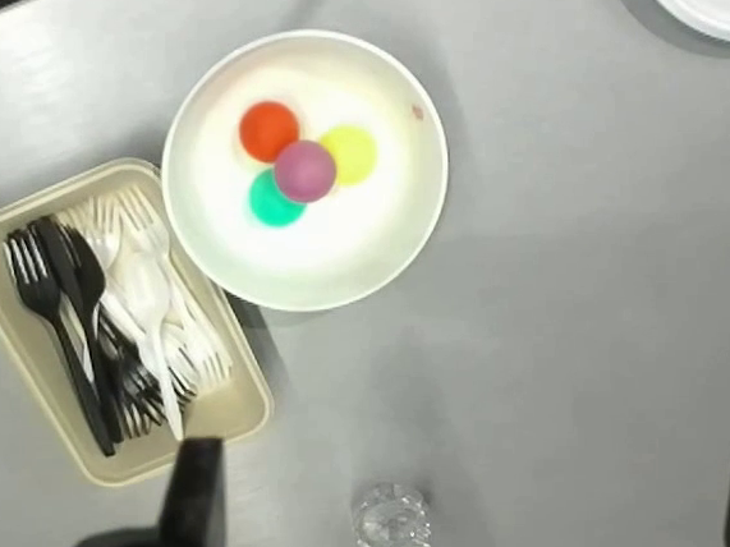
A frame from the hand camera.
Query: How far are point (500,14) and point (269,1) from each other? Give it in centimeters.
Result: 15.3 cm
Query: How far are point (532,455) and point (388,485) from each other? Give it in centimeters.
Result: 11.9 cm
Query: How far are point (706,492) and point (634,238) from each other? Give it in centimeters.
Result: 24.4 cm
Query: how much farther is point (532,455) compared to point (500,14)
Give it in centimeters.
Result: 12.1 cm
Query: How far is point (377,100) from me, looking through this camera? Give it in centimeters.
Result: 63.1 cm
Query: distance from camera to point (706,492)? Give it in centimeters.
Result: 79.9 cm
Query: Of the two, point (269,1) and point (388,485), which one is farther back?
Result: point (388,485)
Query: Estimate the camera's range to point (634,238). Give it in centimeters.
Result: 71.1 cm
